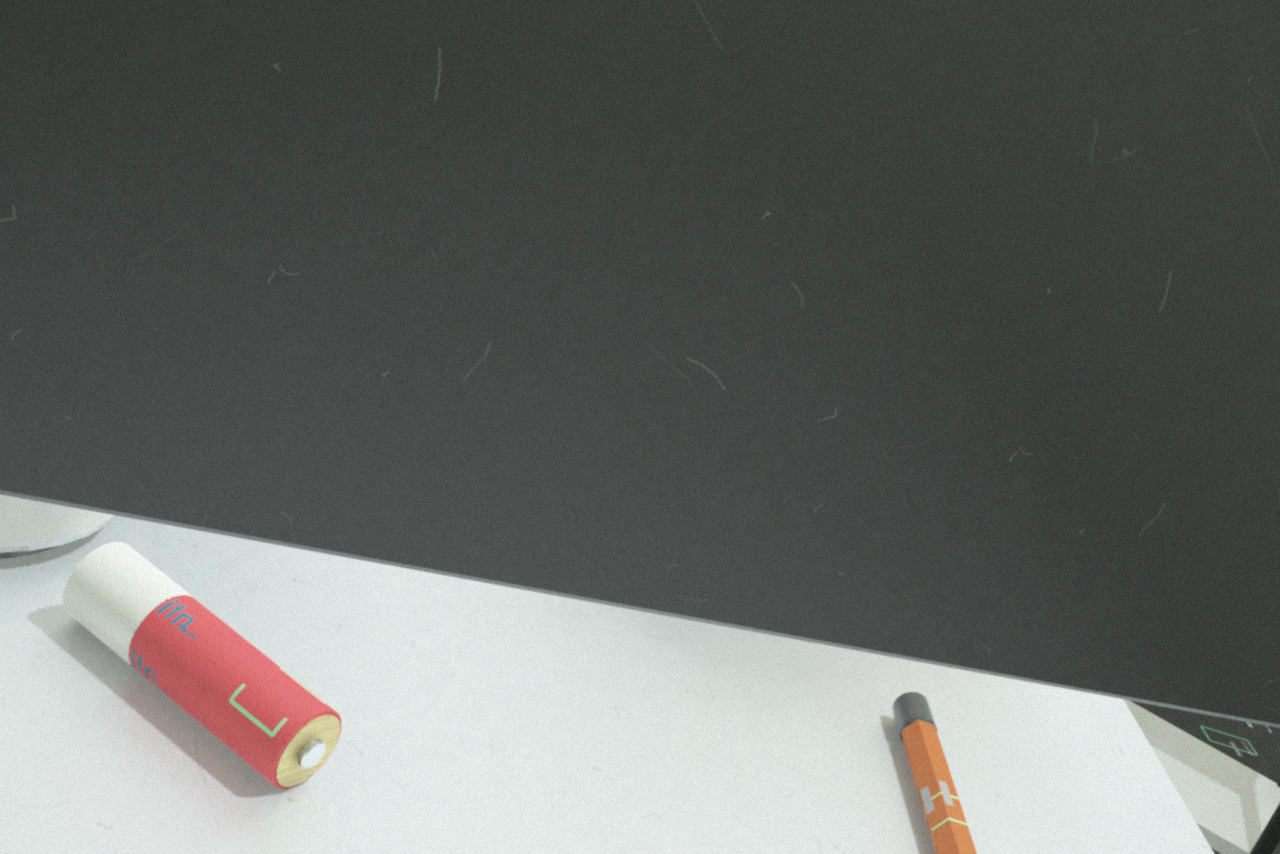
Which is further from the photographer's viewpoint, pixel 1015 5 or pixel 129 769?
pixel 129 769

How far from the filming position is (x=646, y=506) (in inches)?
8.15

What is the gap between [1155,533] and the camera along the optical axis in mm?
230

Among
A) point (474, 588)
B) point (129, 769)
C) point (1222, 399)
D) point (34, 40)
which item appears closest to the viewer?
point (34, 40)

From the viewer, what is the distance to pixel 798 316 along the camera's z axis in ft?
0.662

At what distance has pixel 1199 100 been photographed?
8.04 inches

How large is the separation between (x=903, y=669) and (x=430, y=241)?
261 mm

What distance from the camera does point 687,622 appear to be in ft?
1.331

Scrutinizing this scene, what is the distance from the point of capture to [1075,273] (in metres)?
0.210

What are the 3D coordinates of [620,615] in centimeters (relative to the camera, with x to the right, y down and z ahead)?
(-0.4, 3.8, 39.7)

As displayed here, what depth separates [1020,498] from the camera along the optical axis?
22.2 cm

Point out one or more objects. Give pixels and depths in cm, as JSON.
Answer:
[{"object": "battery", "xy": [203, 665], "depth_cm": 30.2}]

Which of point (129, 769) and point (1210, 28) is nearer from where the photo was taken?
point (1210, 28)

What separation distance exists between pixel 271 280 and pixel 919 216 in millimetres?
65

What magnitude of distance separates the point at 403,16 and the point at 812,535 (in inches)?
2.93

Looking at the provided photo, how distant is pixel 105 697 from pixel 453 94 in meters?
0.159

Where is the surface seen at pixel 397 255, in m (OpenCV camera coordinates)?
(-0.023, -0.016, 0.185)

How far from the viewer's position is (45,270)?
176mm
